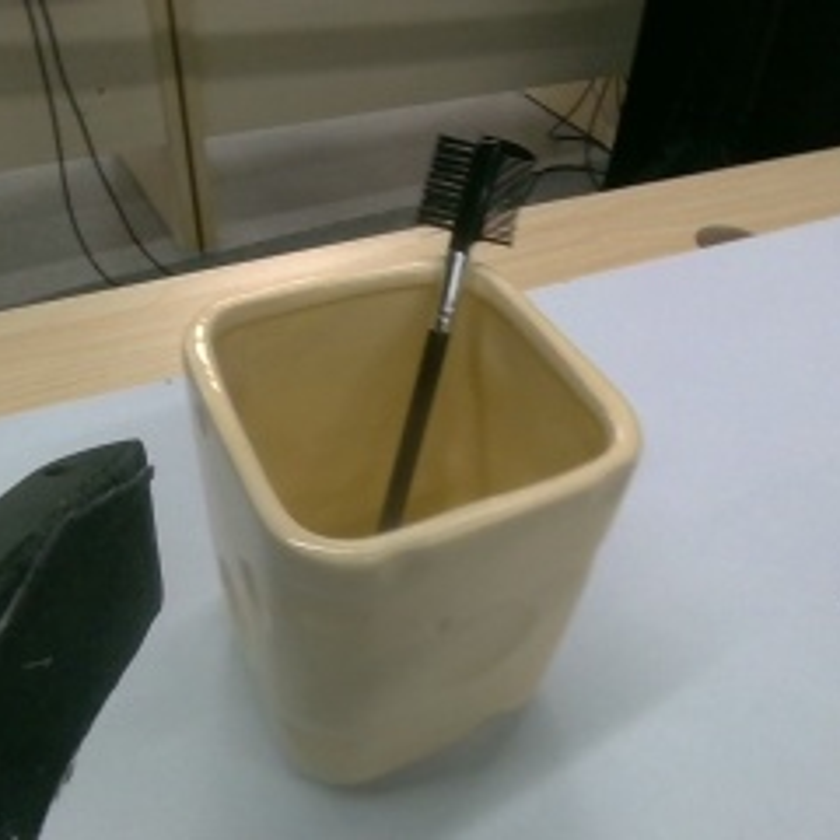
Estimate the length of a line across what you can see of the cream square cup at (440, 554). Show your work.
Real size: about 12.1 cm
Endpoints: (381, 274), (477, 726)
Size in the image = sqrt((477 - 381)^2 + (726 - 274)^2) = 462 px
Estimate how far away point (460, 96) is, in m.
1.588
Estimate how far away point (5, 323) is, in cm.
35.7
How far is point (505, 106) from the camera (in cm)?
190.6
